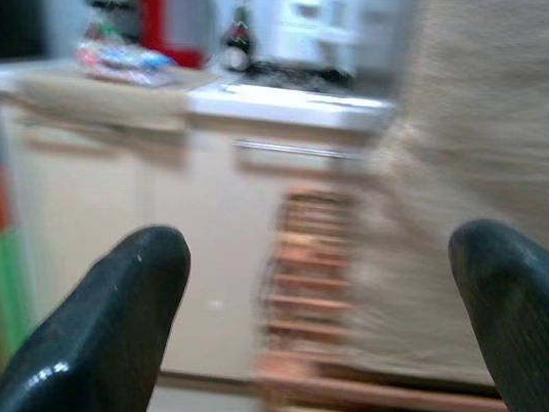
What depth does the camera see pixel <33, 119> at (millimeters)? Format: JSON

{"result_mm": 827}

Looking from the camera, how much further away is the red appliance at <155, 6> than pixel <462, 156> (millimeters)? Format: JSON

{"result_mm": 677}

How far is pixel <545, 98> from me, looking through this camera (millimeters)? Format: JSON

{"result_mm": 249}

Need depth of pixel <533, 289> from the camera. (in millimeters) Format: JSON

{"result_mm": 70}

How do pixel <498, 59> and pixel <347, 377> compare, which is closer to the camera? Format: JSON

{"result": "pixel <498, 59>"}

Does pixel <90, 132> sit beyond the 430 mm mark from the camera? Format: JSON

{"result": true}

